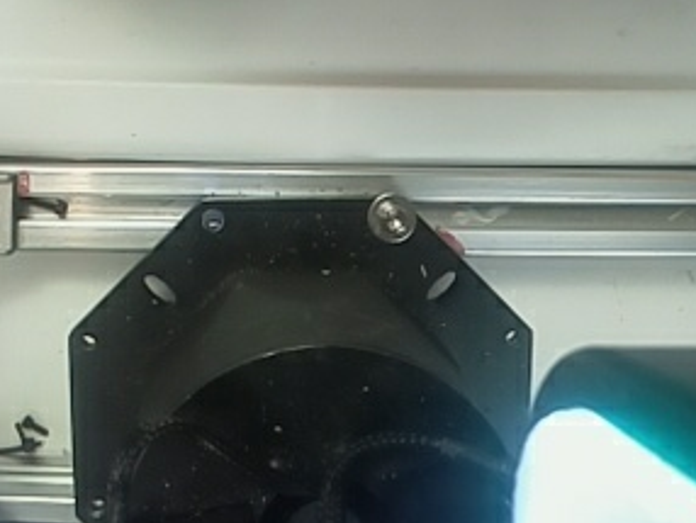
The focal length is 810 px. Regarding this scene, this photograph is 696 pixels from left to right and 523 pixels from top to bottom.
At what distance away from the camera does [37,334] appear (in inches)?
11.67

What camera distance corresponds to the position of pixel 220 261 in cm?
27.3

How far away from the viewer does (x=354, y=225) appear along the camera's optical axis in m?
0.278

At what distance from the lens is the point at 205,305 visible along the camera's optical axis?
26.5 cm

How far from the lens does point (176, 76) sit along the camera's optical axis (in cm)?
26.6

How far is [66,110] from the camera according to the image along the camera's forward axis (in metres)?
0.261

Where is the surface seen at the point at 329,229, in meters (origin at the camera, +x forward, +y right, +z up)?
(0.278, -0.005, 0.010)

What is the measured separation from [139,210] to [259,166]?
4.5 cm

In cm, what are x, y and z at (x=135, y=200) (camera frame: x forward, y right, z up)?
(27.5, -7.3, 2.0)

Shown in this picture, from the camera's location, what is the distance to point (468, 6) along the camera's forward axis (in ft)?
0.909

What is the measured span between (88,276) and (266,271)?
72mm

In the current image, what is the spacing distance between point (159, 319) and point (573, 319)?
0.148 m

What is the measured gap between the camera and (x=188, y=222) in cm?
27.0

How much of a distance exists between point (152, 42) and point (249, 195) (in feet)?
0.206

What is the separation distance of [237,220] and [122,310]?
0.050m

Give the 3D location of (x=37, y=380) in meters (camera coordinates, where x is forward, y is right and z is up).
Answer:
(0.301, -0.117, -0.047)

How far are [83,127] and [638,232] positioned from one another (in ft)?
0.647

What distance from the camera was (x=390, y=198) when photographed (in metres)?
0.279
